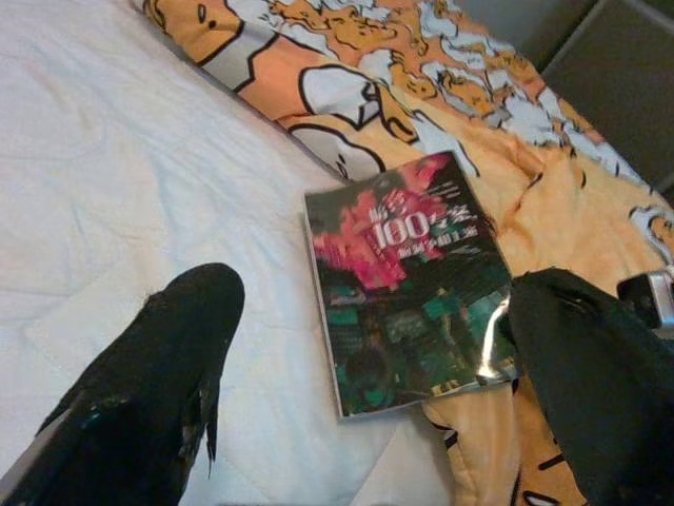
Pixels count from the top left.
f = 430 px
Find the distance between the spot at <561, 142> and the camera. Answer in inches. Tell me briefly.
The depth is 32.1 inches.
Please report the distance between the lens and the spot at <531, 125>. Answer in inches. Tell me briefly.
Approximately 31.6 inches.
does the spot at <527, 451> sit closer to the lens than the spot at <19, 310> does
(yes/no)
no
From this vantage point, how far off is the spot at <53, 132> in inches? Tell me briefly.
14.6 inches.
